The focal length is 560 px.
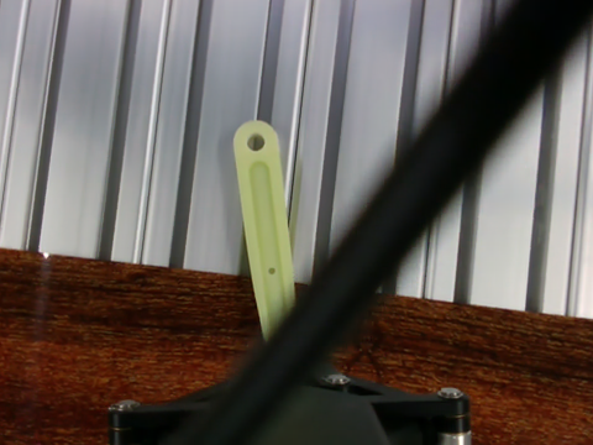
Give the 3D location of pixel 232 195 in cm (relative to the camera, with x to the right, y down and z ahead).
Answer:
(-3.6, -1.5, 31.1)

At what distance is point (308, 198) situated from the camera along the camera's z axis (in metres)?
0.311

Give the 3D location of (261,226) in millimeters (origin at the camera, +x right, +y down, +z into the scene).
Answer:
(-19, 2, 303)

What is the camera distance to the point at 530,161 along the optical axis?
31.4cm

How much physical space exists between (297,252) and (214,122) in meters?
0.086

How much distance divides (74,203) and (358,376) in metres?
0.183

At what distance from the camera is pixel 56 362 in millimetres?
303

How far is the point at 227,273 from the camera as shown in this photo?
30.8 centimetres

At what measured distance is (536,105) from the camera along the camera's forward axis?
317 mm

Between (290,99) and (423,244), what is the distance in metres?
0.109

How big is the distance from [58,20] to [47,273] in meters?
0.142

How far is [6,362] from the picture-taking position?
302 mm

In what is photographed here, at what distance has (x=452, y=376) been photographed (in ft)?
0.999

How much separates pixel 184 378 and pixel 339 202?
0.421 ft

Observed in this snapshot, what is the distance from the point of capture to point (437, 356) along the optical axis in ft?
1.000

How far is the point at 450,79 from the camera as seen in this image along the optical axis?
0.316m

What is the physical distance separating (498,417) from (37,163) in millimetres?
289

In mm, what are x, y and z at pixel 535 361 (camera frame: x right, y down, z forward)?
(131, 76, 306)
